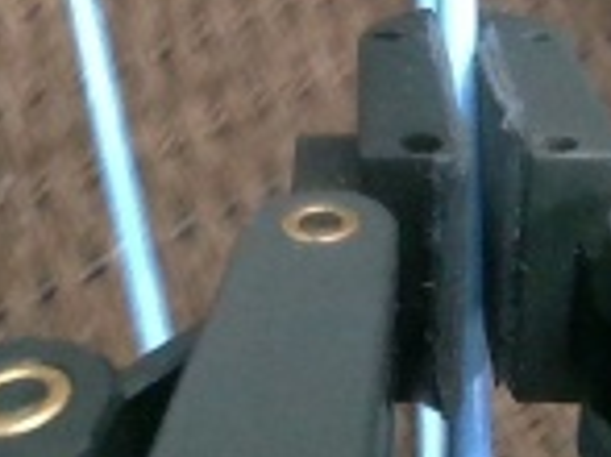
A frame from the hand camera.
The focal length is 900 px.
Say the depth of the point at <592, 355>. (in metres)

The camera sees the point at <592, 355> at a depth of 0.086 metres.

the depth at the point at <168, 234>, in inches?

In this image, the depth of the point at <168, 234> is roughly 8.5 inches.

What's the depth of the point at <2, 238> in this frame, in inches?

From where the picture was taken, the point at <2, 238> is about 8.3 inches away.

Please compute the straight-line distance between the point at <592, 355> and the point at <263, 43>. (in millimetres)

Going straight from the point at <592, 355> to the point at <263, 43> covers 167 millimetres.

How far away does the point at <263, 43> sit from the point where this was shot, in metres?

The estimated depth of the point at <263, 43> from the camera is 0.236 metres.

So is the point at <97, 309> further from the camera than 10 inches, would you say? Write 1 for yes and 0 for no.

0

